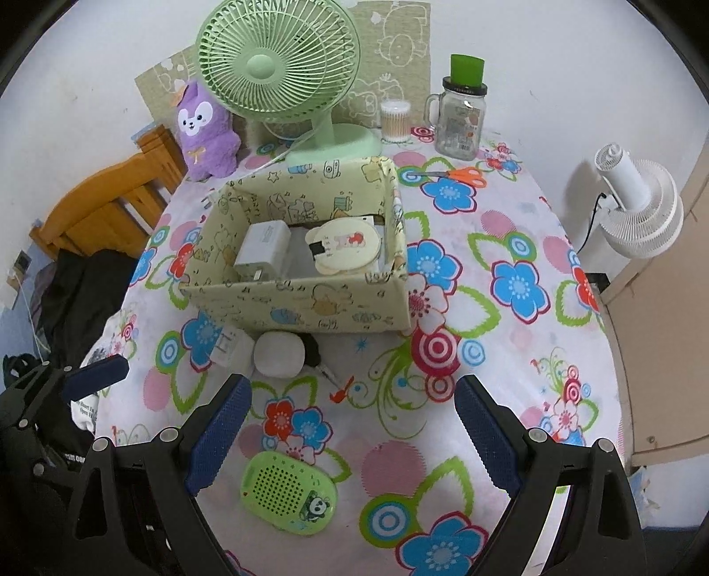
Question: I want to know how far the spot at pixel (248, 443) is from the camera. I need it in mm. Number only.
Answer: 231

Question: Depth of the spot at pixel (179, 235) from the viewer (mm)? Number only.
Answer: 394

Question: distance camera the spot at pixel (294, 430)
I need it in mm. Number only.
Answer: 235

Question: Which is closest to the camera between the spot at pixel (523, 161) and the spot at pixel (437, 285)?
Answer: spot at pixel (437, 285)

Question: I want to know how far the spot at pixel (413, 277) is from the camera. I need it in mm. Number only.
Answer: 298

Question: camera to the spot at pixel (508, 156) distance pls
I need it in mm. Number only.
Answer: 401

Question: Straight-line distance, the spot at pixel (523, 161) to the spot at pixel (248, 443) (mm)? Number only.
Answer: 780

